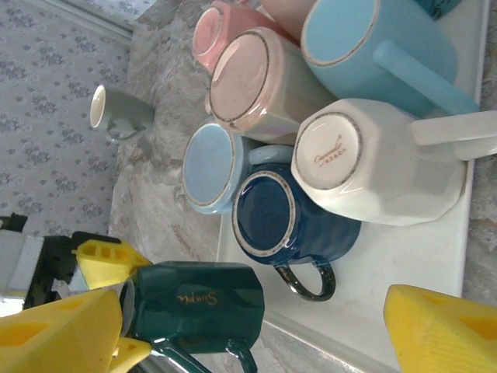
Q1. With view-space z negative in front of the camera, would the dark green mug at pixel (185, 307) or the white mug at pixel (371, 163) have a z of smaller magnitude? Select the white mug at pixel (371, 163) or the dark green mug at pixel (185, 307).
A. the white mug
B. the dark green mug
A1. A.

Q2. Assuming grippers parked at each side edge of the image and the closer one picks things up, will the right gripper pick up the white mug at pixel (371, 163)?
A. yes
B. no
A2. A.

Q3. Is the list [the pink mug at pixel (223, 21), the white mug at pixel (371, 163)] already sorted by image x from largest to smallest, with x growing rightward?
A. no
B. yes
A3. A.

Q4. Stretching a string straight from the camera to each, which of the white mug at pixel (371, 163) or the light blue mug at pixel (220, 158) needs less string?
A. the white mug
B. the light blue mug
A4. A.

